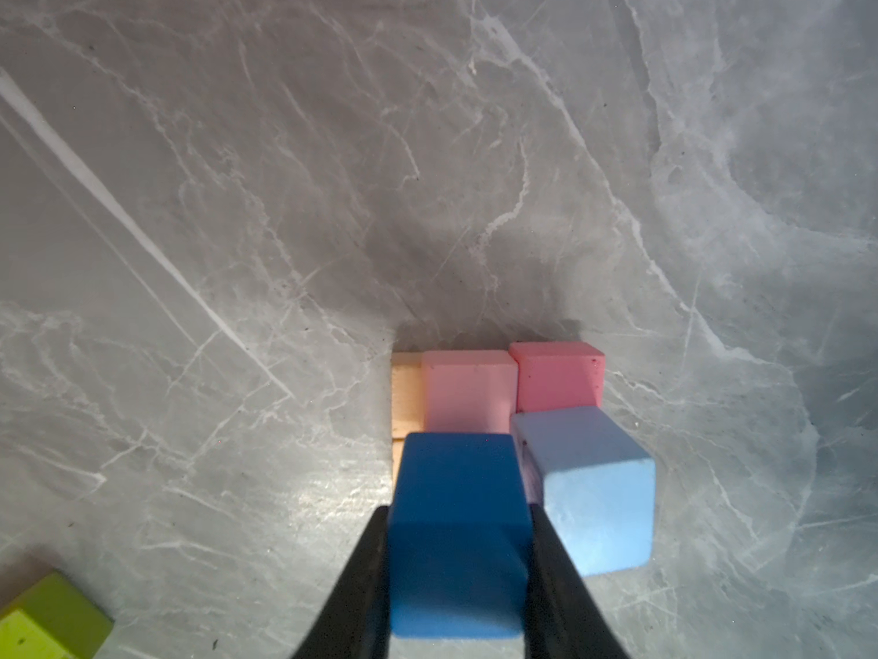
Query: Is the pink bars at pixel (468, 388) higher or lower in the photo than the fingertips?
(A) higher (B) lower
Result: (A) higher
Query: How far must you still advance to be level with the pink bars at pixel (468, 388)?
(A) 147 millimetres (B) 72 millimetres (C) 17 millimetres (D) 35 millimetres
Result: (D) 35 millimetres
